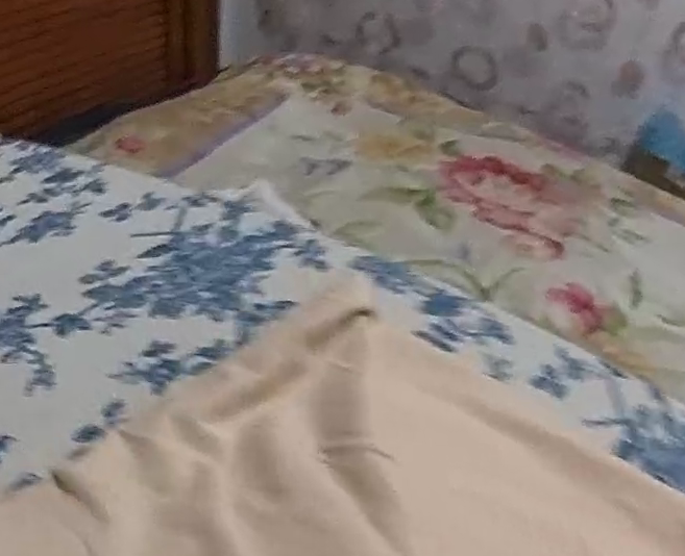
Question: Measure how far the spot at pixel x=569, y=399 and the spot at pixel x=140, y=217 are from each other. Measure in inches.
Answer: 8.9 inches

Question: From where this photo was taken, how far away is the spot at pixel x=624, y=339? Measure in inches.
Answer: 30.9 inches

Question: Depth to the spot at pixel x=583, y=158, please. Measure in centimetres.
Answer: 125.7 centimetres

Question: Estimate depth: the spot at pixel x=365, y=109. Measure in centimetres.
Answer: 125.9 centimetres

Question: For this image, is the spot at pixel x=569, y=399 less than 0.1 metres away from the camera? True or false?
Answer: false

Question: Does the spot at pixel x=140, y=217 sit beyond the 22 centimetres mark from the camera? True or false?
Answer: true

